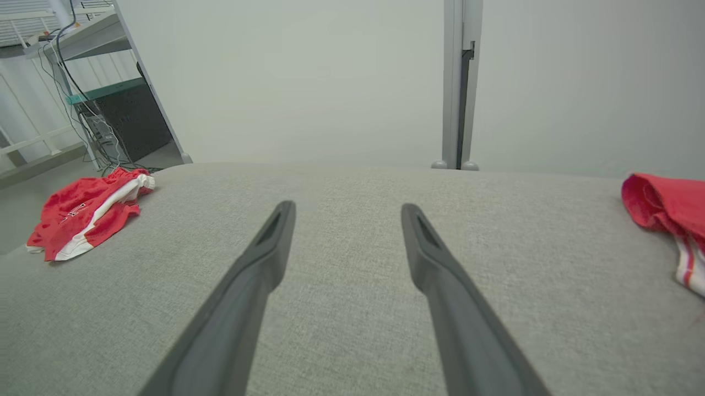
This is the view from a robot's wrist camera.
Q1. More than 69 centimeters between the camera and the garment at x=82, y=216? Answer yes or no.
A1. No

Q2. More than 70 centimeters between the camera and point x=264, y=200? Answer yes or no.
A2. No

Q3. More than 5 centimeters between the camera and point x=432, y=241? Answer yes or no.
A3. Yes

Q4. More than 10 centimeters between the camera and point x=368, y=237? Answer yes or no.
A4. Yes

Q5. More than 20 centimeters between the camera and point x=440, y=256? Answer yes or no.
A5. No

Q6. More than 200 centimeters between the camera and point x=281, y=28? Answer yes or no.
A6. No

